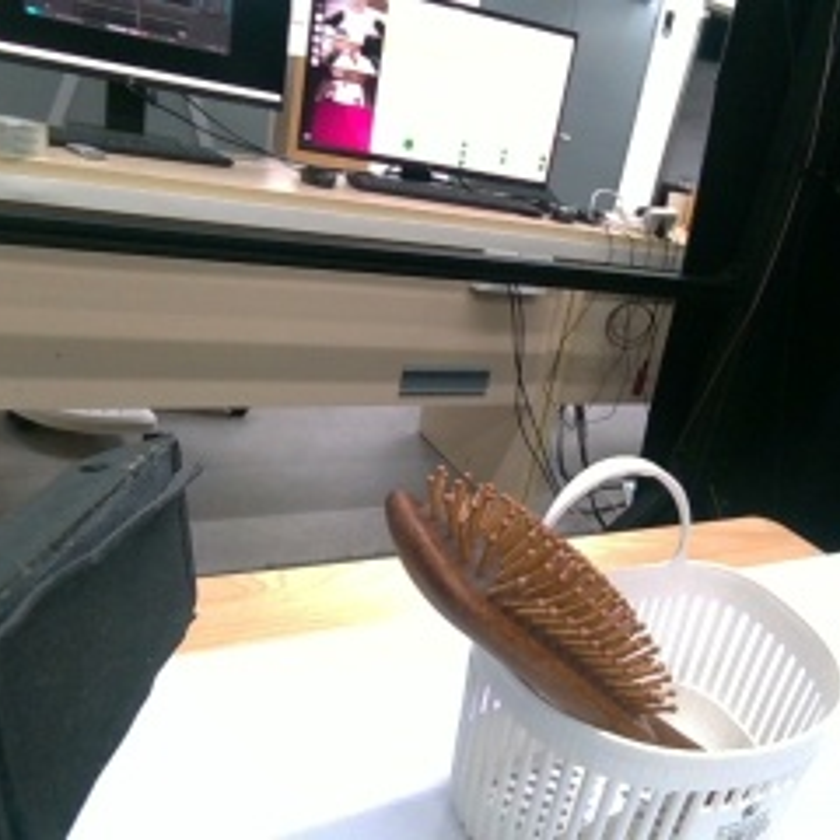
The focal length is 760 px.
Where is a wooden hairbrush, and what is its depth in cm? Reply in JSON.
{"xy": [505, 579], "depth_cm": 23.7}
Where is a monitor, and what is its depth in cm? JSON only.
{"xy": [432, 78], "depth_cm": 168.1}
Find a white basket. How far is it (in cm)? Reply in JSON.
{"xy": [551, 778], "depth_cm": 27.4}
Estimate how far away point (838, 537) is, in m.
1.548
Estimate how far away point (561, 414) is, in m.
1.841
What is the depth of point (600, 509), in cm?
191.6
